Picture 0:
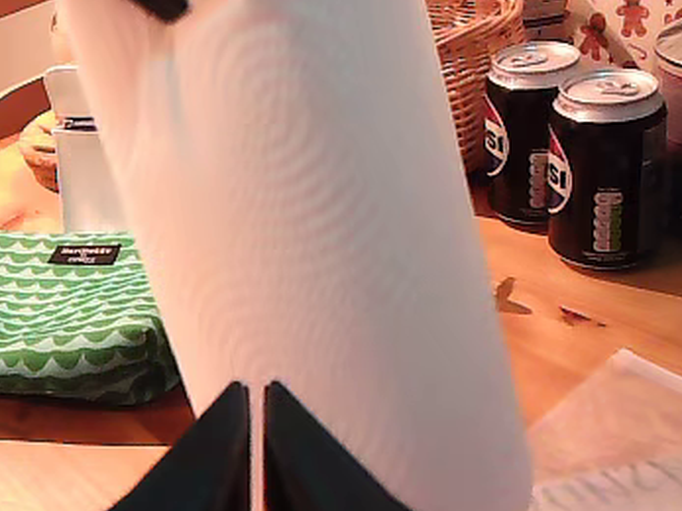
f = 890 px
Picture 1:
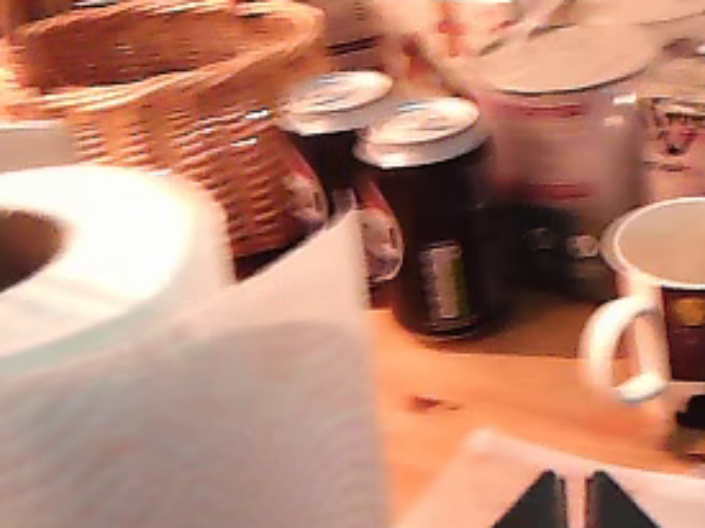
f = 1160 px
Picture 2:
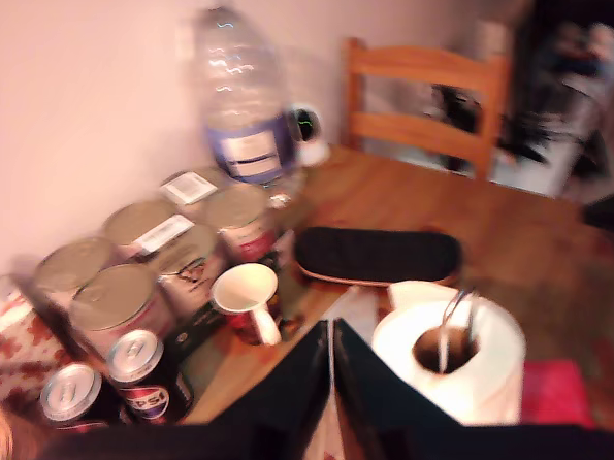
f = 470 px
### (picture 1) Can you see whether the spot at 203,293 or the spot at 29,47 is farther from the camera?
The farther one is the spot at 29,47.

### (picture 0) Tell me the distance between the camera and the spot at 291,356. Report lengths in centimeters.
Its depth is about 23.6 centimetres.

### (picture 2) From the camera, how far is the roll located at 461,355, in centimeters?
Approximately 32.5 centimetres.

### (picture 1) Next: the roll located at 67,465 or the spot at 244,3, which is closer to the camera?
The roll located at 67,465 is in front.

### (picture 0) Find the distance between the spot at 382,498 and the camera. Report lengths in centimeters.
Approximately 9.7 centimetres.

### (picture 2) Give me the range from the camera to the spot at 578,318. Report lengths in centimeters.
Depth: 57.6 centimetres.

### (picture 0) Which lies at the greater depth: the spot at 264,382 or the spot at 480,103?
The spot at 480,103 is the more distant one.

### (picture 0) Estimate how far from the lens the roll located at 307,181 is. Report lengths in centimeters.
Its depth is about 21.7 centimetres.

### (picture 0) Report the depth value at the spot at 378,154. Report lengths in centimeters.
The depth is 22.2 centimetres.

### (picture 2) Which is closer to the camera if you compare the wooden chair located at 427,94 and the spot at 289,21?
That would be the spot at 289,21.

